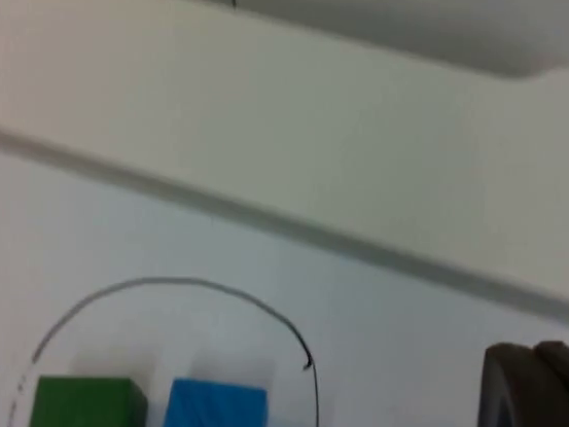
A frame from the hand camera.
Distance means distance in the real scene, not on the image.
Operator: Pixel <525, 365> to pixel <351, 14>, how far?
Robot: Around 18.9 in.
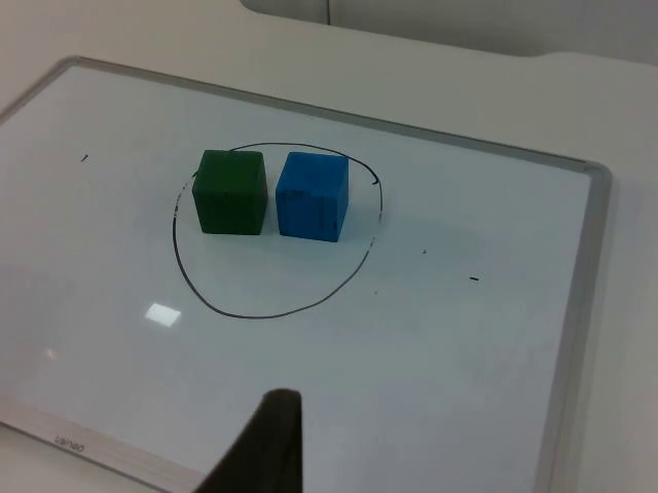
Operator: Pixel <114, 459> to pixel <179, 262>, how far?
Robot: Around 6.4 in.
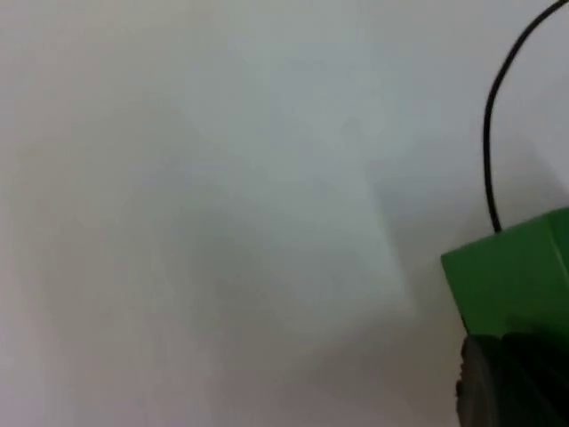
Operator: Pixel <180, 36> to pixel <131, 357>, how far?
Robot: Around 3.8 in.
